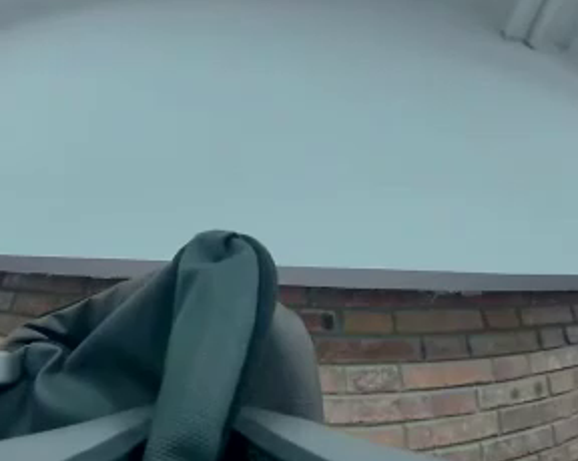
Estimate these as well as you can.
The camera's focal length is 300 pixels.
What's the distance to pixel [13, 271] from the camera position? Somewhere near 47.2 cm.
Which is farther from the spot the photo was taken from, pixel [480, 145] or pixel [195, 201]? Pixel [480, 145] is the farther one.
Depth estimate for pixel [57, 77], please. Looks like 72.4 cm.
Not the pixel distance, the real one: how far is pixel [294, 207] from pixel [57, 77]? They're about 84.7 cm apart.
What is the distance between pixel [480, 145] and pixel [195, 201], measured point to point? It's about 74.9 cm.
